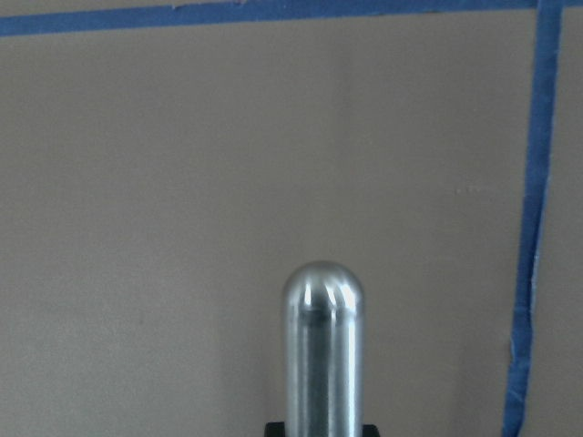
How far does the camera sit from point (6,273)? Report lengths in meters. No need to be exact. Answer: 0.25 m, roughly.
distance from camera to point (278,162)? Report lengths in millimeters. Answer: 207 mm.
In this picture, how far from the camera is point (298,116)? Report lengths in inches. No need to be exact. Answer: Point (298,116) sits about 8 in away.
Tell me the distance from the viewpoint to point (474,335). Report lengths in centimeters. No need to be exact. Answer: I'd estimate 20 cm.
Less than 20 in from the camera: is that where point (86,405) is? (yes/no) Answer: yes
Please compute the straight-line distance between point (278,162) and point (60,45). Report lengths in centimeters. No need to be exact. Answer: I'd say 13 cm.
